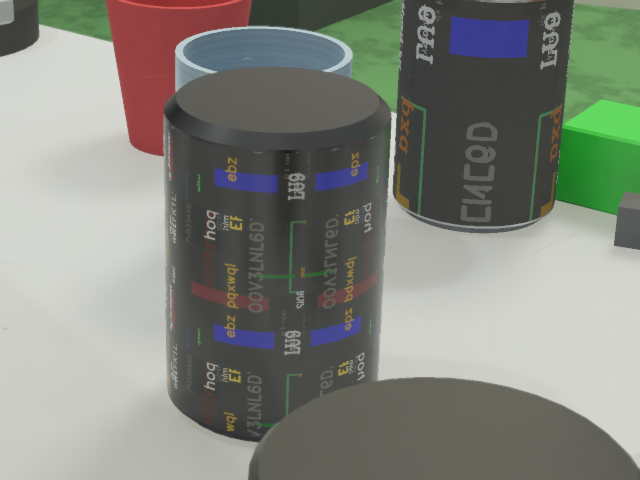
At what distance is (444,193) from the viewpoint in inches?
26.62

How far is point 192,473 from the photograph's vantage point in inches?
19.73

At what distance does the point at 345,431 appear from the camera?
31.3cm

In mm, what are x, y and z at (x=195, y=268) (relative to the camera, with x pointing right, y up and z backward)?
(-40, -9, -499)

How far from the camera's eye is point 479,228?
2.227 feet

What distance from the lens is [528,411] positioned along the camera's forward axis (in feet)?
1.059

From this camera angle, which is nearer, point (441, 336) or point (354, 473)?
point (354, 473)

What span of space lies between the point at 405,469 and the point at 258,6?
9.748 ft

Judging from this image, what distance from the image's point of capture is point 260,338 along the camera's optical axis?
19.65 inches

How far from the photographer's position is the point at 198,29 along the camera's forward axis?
28.50 inches

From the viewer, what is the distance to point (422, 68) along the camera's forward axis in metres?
0.663

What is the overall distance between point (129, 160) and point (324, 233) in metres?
0.282

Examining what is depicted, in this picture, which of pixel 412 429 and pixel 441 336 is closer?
pixel 412 429

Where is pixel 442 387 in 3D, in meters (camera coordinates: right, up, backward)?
(0.026, -0.031, -0.331)

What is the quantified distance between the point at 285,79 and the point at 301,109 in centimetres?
3.0

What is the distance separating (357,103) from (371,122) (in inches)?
0.56

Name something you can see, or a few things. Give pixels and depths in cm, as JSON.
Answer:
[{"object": "can", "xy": [272, 242], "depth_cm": 48.5}]

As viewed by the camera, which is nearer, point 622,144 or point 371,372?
point 371,372
